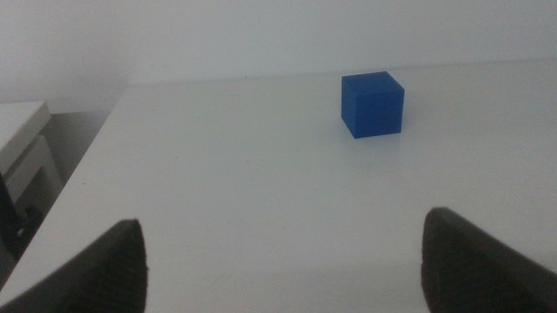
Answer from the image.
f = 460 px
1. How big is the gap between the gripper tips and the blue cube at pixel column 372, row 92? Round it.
36 cm
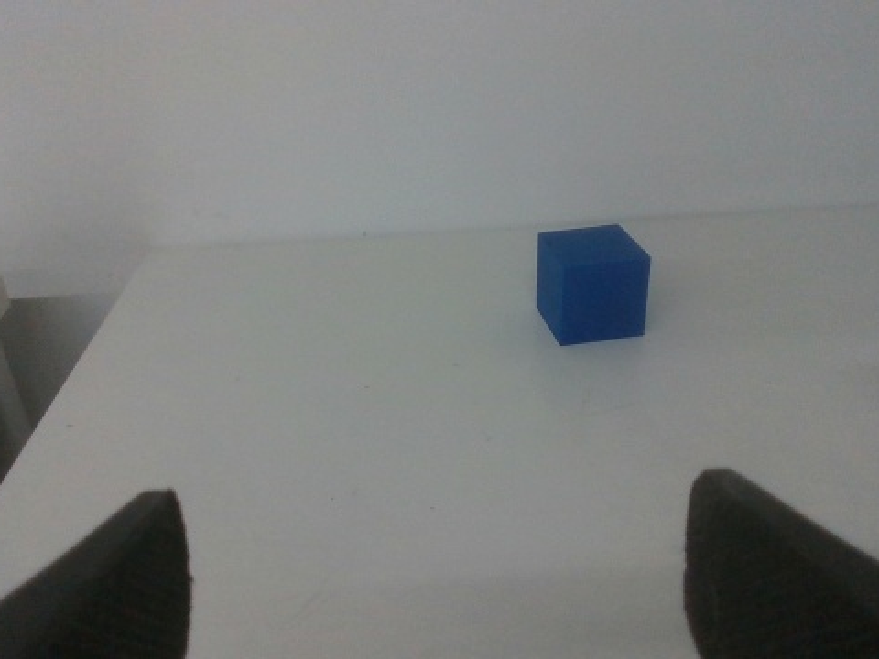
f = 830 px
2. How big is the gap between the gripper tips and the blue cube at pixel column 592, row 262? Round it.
36 cm
